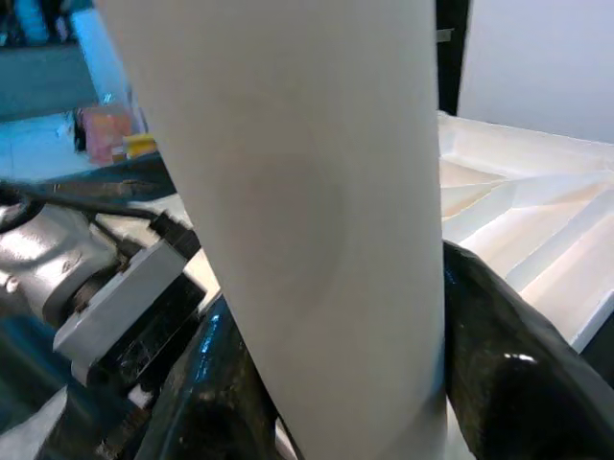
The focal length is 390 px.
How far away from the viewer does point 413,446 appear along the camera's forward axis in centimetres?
6.7

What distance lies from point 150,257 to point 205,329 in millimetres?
88

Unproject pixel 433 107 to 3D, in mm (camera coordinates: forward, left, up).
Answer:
(57, -18, 17)

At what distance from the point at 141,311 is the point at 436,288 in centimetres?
11.9

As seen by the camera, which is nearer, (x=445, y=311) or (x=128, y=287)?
(x=445, y=311)

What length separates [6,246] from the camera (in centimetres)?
17.4

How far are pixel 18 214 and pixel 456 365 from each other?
0.198 metres

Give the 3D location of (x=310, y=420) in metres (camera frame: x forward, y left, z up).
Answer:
(0.064, 0.000, -0.032)

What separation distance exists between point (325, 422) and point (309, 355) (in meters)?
0.014

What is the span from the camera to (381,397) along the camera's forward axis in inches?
2.39

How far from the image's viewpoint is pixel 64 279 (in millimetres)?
169

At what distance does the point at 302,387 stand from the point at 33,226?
176mm

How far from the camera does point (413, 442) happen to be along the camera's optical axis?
0.067 metres

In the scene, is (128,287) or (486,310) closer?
(486,310)

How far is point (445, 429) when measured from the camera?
0.246ft

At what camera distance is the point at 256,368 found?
0.207 ft

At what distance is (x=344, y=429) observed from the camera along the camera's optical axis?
6.3 centimetres

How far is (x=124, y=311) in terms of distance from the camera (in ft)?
0.469

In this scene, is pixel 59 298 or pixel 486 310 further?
pixel 59 298

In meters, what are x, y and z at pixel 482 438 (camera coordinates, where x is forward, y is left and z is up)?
(0.059, -0.027, -0.032)

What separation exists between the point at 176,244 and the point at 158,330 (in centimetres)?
3.9
